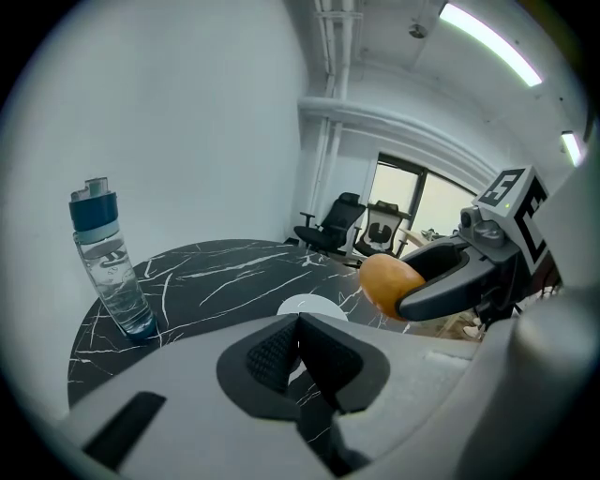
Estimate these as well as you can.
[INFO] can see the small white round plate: Yes.
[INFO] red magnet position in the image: Not in view.
